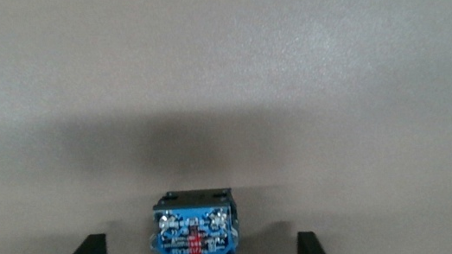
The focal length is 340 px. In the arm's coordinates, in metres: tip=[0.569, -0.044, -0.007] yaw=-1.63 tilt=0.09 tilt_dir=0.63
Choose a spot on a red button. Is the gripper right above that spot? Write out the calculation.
Red button: at (195, 250)
Where the gripper would land: (202, 239)
Offset right in the picture ≈ 0.001 m
Offset up in the picture ≈ 0.005 m, after correcting for the viewing angle (in raw pixels, the point is below the landing spot)
Picture right, in the arm's axes = (cos(yaw), sin(yaw)) = (cos(-1.63), sin(-1.63)) = (-0.059, -0.998)
Picture up, in the arm's axes = (-sin(yaw), cos(yaw)) = (0.998, -0.059)
Move = offset right × picture right + offset up × picture up = 0.001 × (-0.059, -0.998) + 0.005 × (0.998, -0.059) = (0.005, -0.001) m
Goal = tip + move = (0.569, -0.044) + (0.005, -0.001) = (0.574, -0.045) m
Distance to move = √(0.005² + (-0.001)²) = 0.005 m
Lined up (within 0.02 m)? 0.005 < 0.02, so yes
